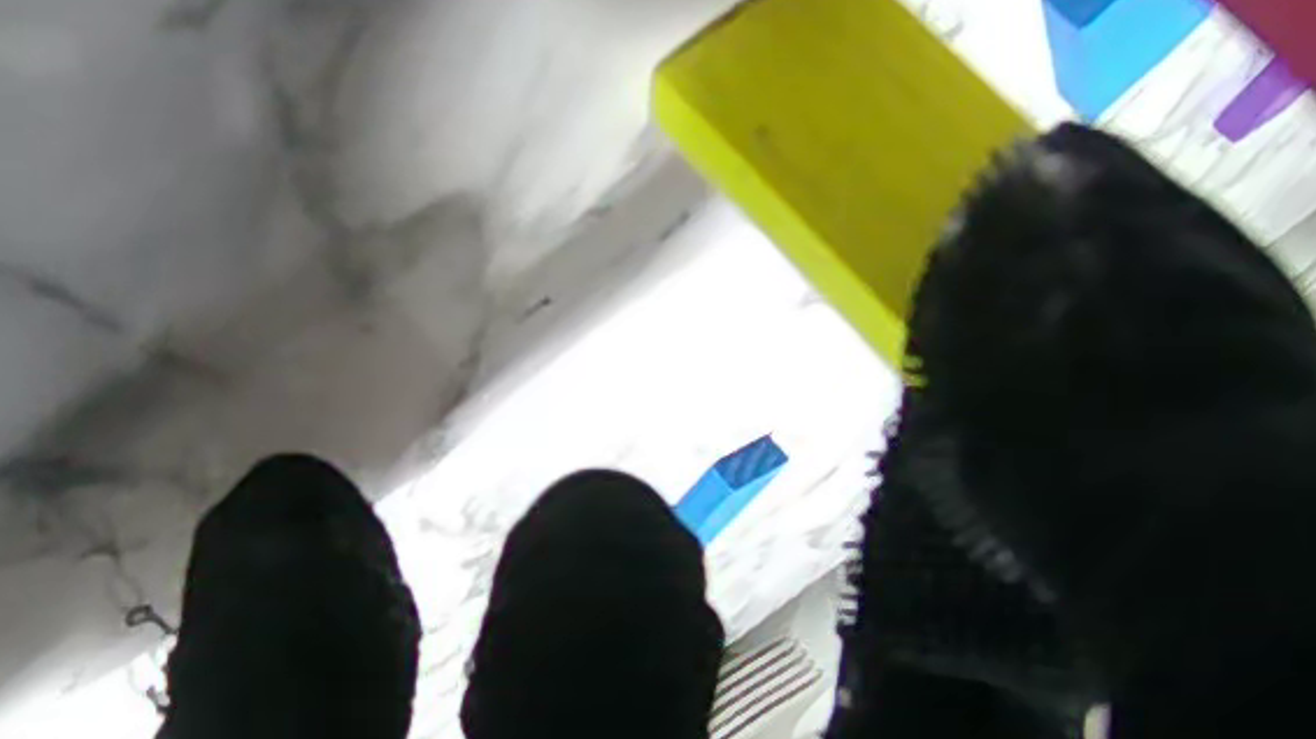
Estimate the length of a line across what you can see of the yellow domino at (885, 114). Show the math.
Actual size ≈ 2.1 cm
Opposite edges: (765, 235), (952, 48)
Apparent size = sqrt((952 - 765)^2 + (235 - 48)^2) = 264 px
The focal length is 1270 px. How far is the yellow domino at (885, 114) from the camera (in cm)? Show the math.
Depth = focal length * actual size / apparent size = 1270 * 2.1 / 264 = 10.1 cm
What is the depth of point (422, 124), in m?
0.09
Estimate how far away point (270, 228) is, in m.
0.09
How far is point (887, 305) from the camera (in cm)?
9.6
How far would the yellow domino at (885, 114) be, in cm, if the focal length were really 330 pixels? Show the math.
Depth = focal length * actual size / apparent size = 330 * 2.1 / 264 = 2.6 cm
